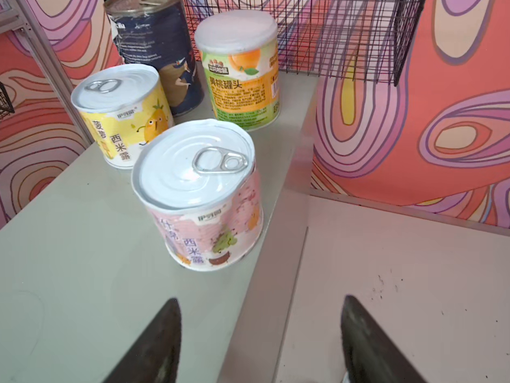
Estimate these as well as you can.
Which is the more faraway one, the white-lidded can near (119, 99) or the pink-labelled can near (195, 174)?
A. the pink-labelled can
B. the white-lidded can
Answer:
B. the white-lidded can
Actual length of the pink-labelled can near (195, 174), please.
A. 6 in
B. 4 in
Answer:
B. 4 in
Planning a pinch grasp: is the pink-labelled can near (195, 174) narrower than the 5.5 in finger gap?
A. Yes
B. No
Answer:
A. Yes
